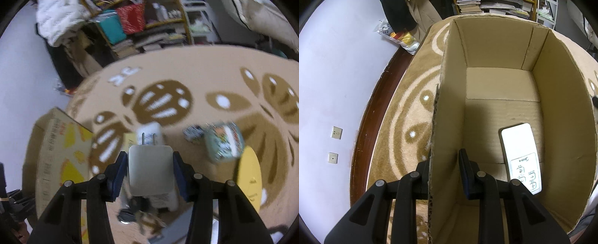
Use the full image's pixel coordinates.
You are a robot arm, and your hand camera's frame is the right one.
What distance separates the spot at pixel [481, 144] from the camera? Reply in plain English.
Measured from the camera, the spot at pixel [481, 144] is 6.3 in away.
how far is it the crumpled plastic snack bag at [400, 37] to the box at [448, 116]
Reply in plain English.
In the real scene, the crumpled plastic snack bag at [400, 37] and the box at [448, 116] are separated by 40.1 in, point to point.
Along the viewing direction, how far away is the box at [448, 116]? Reply in plain English.
The camera is separated from the box at [448, 116] by 3.9 in.
What's the z-distance of the spot at pixel [515, 83] from the camera? Reply in plain English.
By my estimate, the spot at pixel [515, 83] is 6.7 in from the camera.
How much distance lies between the spot at pixel [496, 30] and the spot at pixel [395, 57], point to point? Reply in plain English.
From the spot at pixel [496, 30] to the spot at pixel [395, 57] it is 44.4 in.
Which is closer to where the photo was taken from, the crumpled plastic snack bag at [400, 37] or the spot at pixel [389, 134]? Reply in plain English.
Depth-wise, of the crumpled plastic snack bag at [400, 37] and the spot at pixel [389, 134], the nearer is the spot at pixel [389, 134].
